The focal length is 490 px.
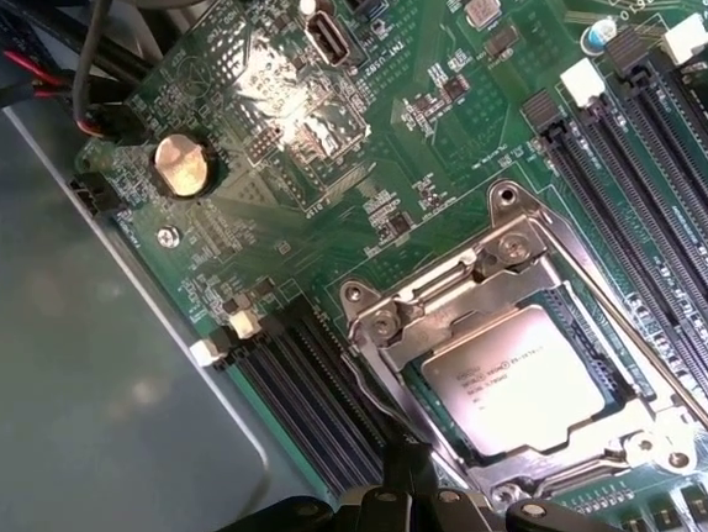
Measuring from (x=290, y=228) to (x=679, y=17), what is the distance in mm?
120

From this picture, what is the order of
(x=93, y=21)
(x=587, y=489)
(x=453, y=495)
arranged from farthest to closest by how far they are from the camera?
(x=587, y=489), (x=93, y=21), (x=453, y=495)

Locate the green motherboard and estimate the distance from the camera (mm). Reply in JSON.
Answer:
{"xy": [307, 130], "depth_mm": 150}

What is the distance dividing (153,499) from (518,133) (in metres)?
0.15

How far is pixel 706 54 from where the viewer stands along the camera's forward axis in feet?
0.31

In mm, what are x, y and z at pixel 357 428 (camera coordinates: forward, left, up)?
(172, -1, -58)

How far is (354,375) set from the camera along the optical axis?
0.17m

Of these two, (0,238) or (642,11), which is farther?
(0,238)

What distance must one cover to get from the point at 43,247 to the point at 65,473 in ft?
0.24

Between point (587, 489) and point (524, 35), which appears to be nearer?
point (524, 35)

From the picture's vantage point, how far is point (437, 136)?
139 millimetres

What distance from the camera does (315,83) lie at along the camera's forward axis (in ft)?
0.48

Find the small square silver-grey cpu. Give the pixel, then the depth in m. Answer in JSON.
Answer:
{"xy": [529, 382], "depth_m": 0.142}

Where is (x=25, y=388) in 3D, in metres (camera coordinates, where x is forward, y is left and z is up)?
(0.132, 0.089, -0.033)

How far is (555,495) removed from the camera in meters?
0.16

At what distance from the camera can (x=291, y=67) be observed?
0.478 feet

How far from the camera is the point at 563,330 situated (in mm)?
137

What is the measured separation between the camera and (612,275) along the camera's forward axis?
5.20 inches

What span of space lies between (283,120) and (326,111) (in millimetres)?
15
